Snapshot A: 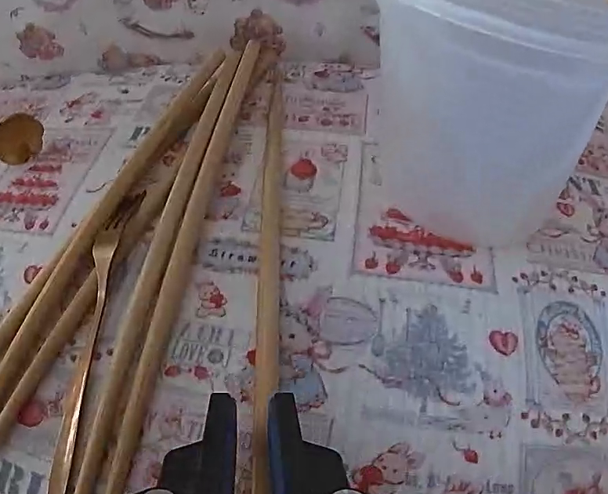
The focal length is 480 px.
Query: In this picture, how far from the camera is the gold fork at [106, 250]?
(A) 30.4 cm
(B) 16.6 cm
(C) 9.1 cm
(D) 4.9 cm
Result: (B) 16.6 cm
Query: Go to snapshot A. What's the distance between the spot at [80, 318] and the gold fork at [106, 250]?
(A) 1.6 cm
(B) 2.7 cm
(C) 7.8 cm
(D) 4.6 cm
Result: (B) 2.7 cm
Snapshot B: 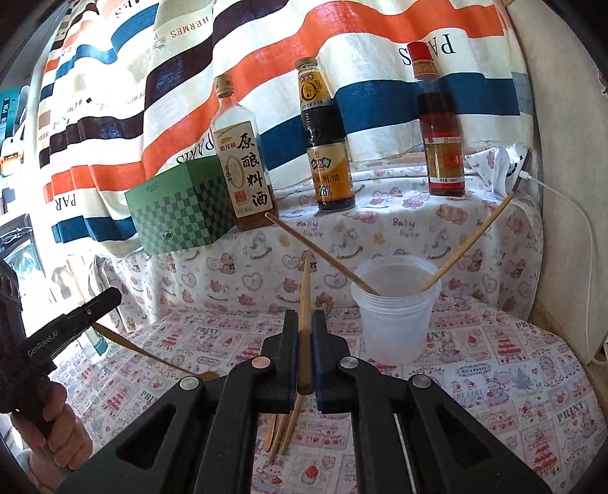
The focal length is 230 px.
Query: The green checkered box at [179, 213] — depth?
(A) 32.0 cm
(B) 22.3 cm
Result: (A) 32.0 cm
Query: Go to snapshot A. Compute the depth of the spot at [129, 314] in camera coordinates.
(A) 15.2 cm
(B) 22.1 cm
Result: (A) 15.2 cm
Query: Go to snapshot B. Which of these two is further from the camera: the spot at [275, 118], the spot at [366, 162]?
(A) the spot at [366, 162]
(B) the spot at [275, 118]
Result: (B) the spot at [275, 118]
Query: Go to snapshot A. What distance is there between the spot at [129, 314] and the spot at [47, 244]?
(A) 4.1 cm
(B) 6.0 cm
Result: (B) 6.0 cm
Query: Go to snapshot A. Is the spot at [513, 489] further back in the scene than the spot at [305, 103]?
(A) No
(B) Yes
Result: (A) No
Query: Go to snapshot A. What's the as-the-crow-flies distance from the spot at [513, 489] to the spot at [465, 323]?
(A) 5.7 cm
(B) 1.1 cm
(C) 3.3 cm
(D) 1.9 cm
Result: (A) 5.7 cm
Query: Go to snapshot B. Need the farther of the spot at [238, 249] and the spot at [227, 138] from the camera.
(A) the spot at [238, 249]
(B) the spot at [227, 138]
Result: (A) the spot at [238, 249]
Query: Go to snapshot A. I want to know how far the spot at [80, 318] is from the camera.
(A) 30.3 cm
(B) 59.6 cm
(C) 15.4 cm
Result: (C) 15.4 cm
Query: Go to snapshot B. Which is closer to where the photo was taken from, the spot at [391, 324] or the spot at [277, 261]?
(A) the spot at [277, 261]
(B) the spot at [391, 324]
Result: (B) the spot at [391, 324]
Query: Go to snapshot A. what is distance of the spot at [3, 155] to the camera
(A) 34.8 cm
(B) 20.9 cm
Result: (B) 20.9 cm
